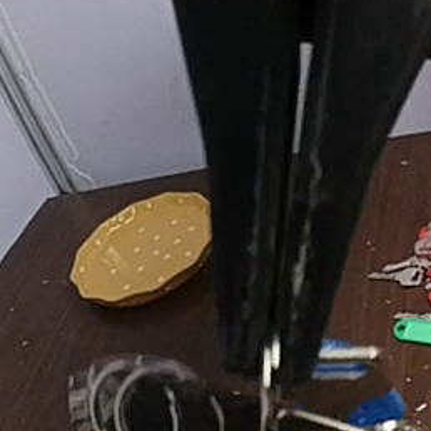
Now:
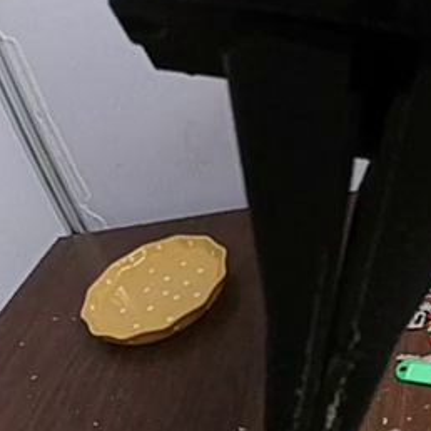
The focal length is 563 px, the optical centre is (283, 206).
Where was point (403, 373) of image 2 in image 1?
[401, 332]
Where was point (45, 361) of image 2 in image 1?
[36, 326]
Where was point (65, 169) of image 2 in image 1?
[52, 129]
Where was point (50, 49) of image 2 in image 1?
[33, 6]
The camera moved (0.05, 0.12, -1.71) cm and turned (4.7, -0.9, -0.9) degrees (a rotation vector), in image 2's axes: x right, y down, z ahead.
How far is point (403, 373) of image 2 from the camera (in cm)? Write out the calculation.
Same point in image 1: (401, 332)
Lens distortion: too large to triangulate
Depth by eye ≈ 47.0 cm
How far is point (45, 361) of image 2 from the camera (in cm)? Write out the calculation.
Same point in image 1: (36, 326)
Lens distortion: too large to triangulate
Depth by eye ≈ 63.2 cm
